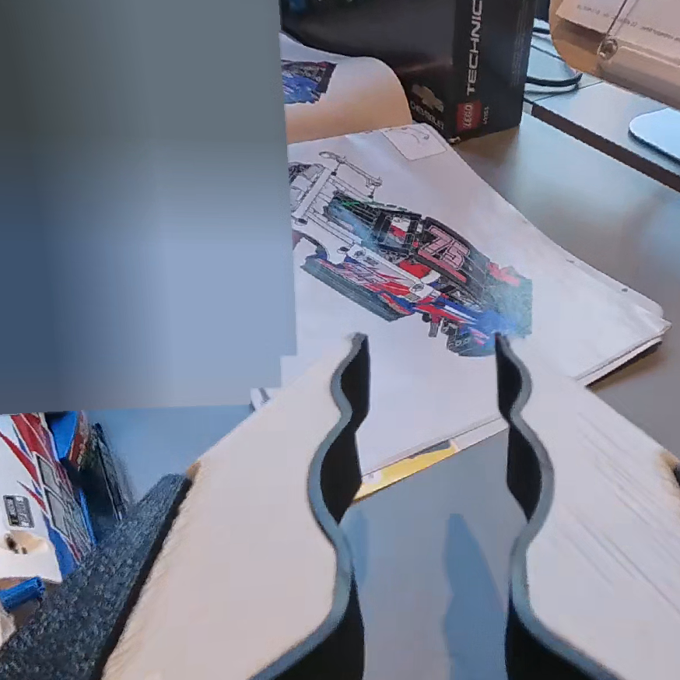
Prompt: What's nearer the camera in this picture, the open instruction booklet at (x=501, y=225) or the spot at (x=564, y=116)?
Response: The open instruction booklet at (x=501, y=225)

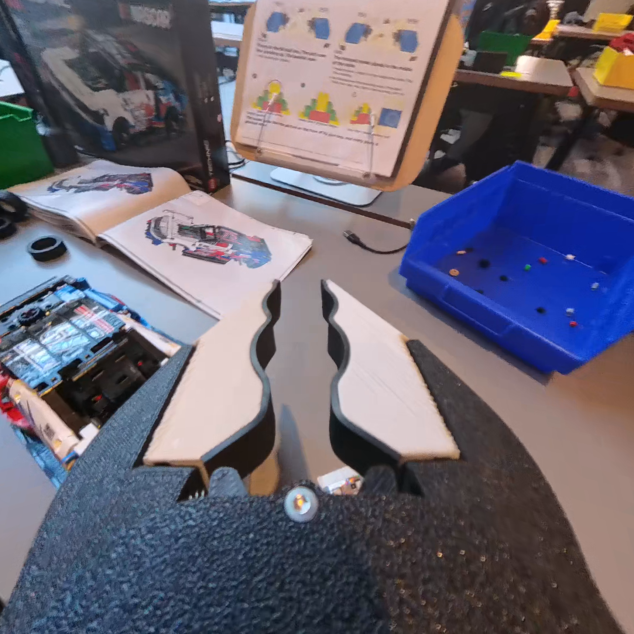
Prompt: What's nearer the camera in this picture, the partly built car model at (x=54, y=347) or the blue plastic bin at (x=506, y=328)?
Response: The partly built car model

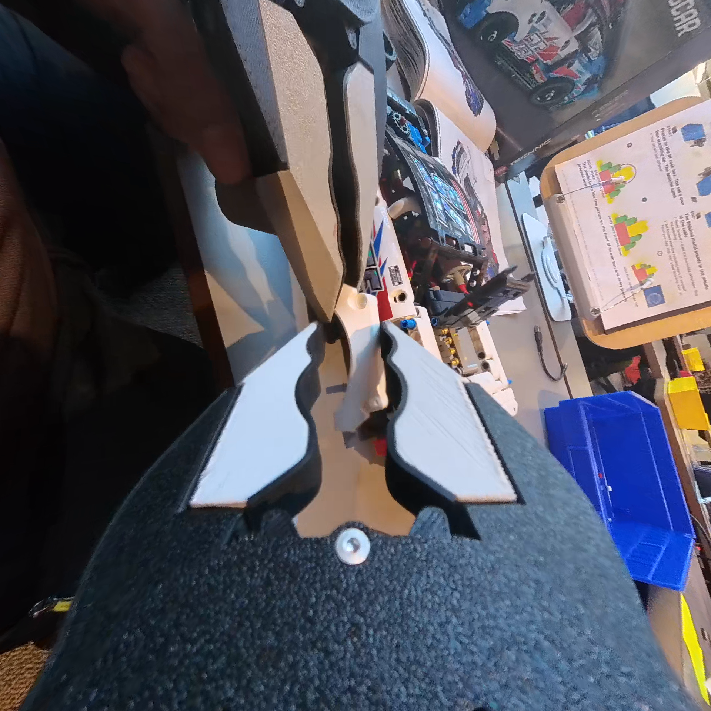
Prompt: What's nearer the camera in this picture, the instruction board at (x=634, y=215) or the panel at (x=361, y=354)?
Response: The panel

